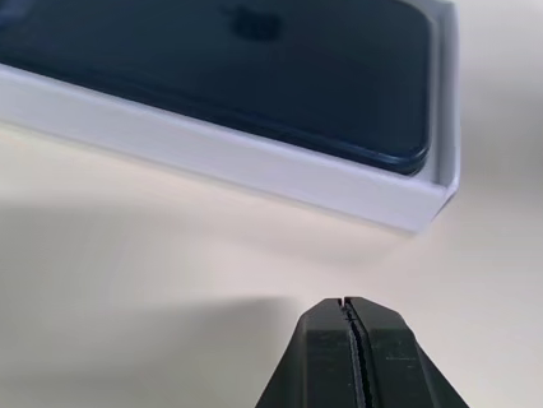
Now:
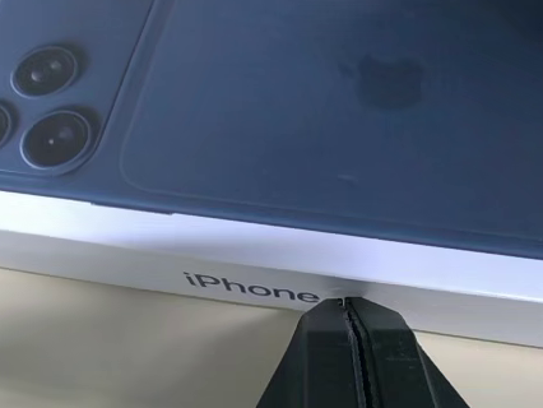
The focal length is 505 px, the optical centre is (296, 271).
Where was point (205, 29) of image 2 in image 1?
out of view
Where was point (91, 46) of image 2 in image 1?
out of view
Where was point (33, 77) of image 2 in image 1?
out of view
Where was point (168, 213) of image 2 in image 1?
[88, 87]
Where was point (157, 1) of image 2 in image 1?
out of view
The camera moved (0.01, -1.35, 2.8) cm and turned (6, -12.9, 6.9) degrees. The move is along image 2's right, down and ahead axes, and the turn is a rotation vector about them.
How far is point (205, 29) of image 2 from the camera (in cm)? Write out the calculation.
In image 1: out of view, so can't triangulate
Depth by eye ≈ 10.8 cm
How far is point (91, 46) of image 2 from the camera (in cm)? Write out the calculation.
In image 1: out of view, so can't triangulate
Depth by eye ≈ 10.9 cm
